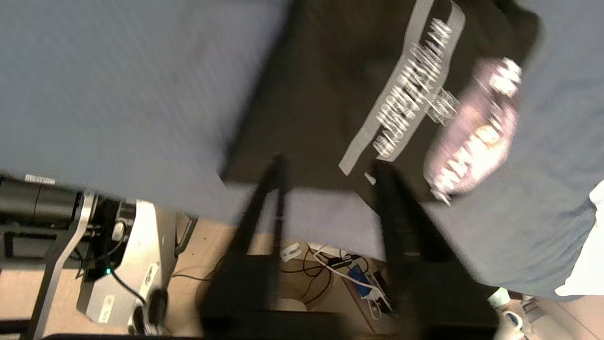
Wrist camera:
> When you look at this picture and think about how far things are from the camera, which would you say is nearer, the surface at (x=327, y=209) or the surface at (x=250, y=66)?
The surface at (x=250, y=66) is closer to the camera.
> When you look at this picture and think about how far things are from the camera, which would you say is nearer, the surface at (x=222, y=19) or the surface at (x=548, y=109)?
The surface at (x=222, y=19) is closer to the camera.
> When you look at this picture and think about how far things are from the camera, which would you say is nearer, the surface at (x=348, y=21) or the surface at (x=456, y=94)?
The surface at (x=348, y=21) is closer to the camera.
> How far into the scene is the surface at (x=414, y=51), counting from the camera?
20.9 centimeters, roughly.
